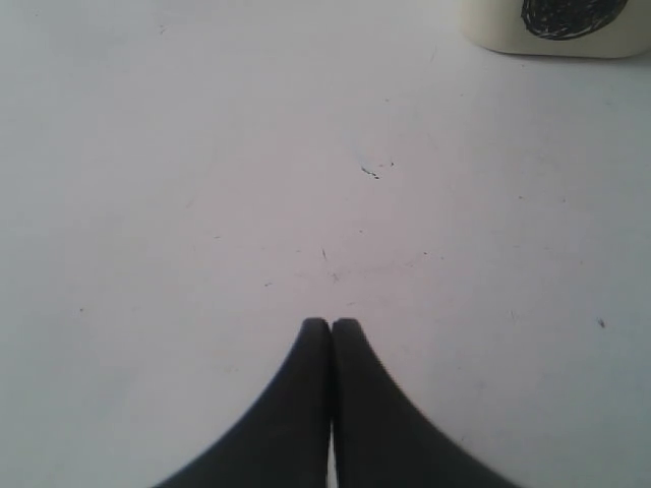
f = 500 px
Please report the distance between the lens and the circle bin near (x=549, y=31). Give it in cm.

It's roughly 36.7 cm from the lens.

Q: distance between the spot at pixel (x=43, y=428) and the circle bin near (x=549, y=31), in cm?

That's roughly 39.3 cm.

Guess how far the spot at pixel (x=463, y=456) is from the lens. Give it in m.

It's 0.066 m away.

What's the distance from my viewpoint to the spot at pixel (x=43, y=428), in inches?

Depth: 8.5 in.

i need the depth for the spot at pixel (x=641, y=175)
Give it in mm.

305 mm.

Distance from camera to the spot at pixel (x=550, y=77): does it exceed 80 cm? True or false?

False.

